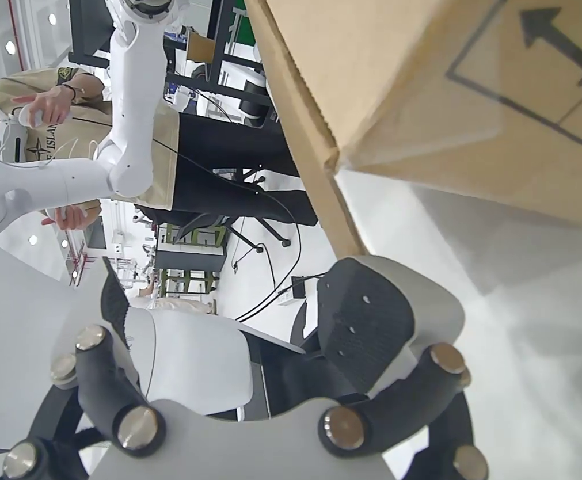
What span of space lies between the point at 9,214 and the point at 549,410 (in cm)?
68.3

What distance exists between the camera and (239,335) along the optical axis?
0.525 meters

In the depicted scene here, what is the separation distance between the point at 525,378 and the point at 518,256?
67mm

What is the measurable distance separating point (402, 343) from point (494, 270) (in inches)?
5.44

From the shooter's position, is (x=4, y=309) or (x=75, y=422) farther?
(x=4, y=309)

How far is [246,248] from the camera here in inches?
92.20

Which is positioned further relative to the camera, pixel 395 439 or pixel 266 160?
pixel 266 160

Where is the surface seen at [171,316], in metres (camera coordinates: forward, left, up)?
(0.448, 0.200, -0.133)

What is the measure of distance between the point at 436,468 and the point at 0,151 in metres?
1.047

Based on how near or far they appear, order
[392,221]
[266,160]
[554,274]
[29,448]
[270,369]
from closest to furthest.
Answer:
[29,448]
[554,274]
[392,221]
[270,369]
[266,160]

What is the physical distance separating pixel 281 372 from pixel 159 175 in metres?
0.652

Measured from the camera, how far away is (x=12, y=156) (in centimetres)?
65.5

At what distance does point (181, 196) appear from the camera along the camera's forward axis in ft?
2.736

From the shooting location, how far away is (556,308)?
15.2cm

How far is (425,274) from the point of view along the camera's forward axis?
0.750 feet

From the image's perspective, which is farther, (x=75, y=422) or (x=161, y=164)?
(x=161, y=164)

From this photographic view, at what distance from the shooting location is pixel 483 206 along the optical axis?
189 millimetres

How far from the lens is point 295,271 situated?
63.00 inches

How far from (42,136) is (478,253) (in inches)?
40.35

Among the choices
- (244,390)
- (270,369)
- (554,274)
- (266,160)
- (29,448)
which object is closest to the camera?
(29,448)

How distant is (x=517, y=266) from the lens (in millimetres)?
171

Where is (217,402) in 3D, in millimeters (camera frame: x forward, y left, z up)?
(439, 118, -262)

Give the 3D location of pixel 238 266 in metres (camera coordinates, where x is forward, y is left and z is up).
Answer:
(2.505, 0.485, -0.273)
